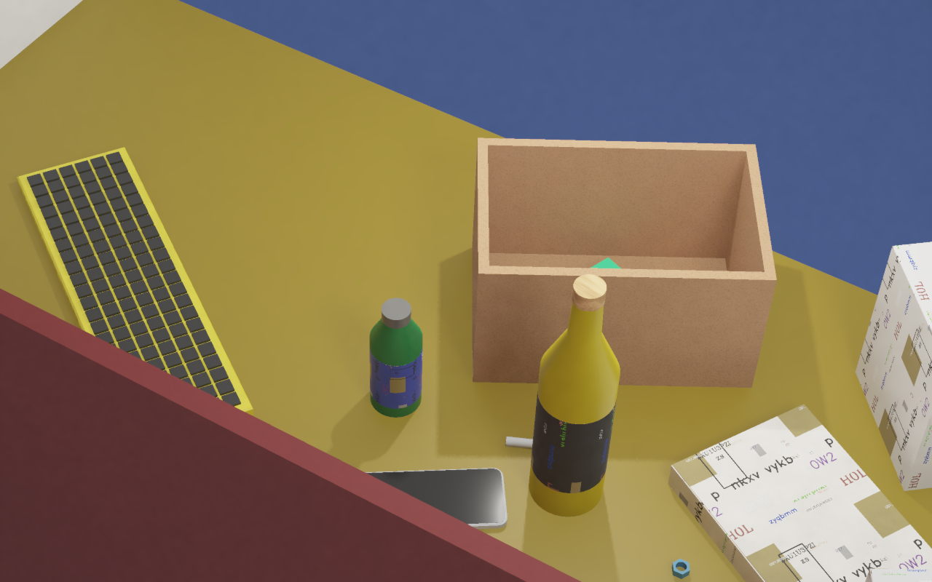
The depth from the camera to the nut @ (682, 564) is 179 cm.
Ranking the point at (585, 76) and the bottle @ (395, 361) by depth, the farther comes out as the point at (585, 76).
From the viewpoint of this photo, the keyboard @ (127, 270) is 202 cm away.
